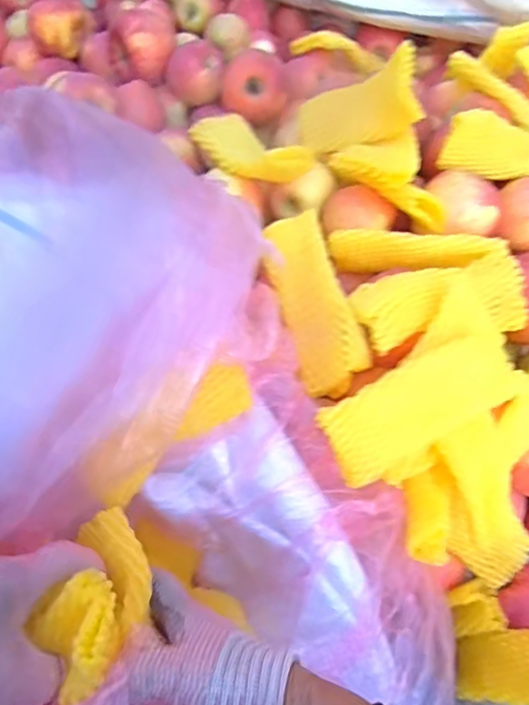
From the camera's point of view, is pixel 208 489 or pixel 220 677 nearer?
pixel 220 677

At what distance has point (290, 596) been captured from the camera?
1.356 feet

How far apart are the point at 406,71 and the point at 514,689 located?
0.537 metres

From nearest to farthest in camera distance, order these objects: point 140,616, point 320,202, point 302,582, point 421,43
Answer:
point 140,616 < point 302,582 < point 320,202 < point 421,43

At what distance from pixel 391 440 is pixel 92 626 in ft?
0.752

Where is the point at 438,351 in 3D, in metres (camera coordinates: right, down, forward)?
(0.134, -0.001, 0.422)

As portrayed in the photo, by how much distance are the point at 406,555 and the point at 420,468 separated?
6.7cm

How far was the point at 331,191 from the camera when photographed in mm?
560

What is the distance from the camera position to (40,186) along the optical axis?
334 mm

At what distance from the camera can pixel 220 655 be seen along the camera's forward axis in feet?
1.028

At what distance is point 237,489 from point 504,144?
42.4cm

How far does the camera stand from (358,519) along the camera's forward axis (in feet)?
1.415

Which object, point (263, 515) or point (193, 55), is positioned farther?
point (193, 55)

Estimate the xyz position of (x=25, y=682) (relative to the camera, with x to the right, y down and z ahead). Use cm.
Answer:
(-12.5, 17.3, 28.8)

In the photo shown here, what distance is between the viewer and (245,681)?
0.301 meters

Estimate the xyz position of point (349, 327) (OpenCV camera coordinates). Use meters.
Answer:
(0.068, -0.020, 0.441)

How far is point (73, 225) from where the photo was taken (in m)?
0.338

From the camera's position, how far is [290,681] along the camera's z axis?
30.2 cm

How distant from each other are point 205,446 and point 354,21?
26.99 inches

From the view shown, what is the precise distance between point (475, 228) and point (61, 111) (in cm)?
36.6

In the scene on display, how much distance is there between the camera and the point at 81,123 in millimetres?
354

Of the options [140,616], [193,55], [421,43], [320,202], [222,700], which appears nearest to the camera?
[222,700]

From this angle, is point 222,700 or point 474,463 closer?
point 222,700
